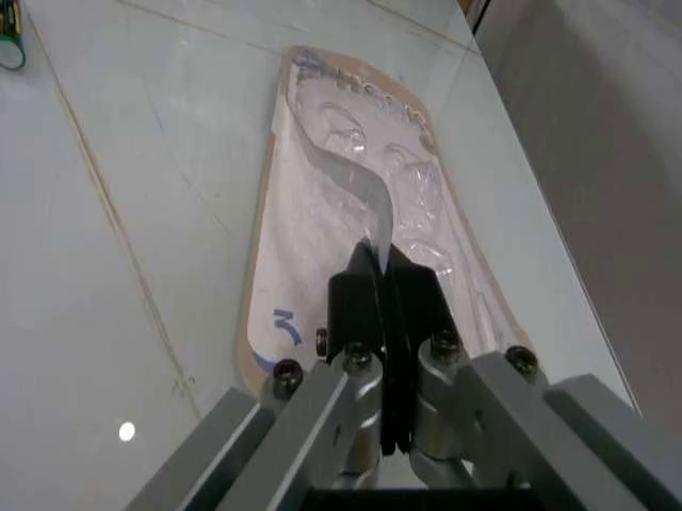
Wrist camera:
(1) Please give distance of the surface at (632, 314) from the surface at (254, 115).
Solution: 82.6 centimeters.
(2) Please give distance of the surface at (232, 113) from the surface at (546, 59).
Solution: 128.2 centimeters.
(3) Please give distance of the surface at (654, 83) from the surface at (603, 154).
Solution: 13.7 centimeters.
